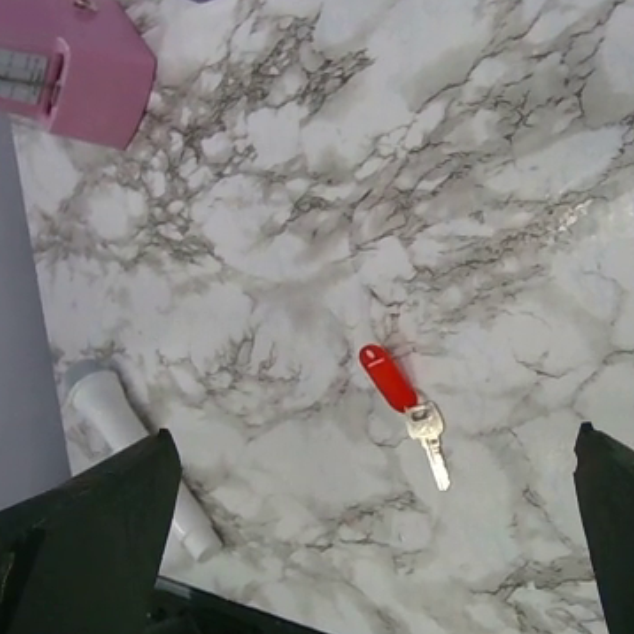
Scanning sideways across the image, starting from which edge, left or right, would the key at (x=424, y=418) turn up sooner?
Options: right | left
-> right
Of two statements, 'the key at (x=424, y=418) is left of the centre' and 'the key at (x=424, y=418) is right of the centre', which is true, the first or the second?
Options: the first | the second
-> the second
